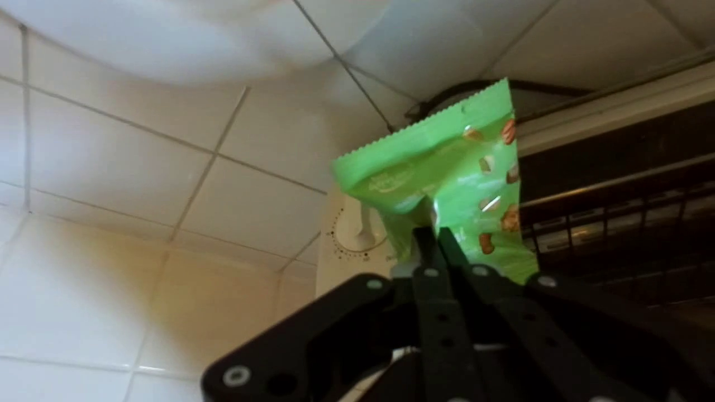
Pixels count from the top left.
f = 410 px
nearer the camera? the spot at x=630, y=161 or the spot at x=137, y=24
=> the spot at x=137, y=24
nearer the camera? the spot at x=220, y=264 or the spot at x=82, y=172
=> the spot at x=82, y=172
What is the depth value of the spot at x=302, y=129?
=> 27.6 centimeters
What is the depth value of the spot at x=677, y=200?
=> 28.4 centimeters
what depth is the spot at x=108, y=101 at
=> 25.6 centimeters
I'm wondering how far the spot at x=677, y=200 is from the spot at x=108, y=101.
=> 38.3 centimeters
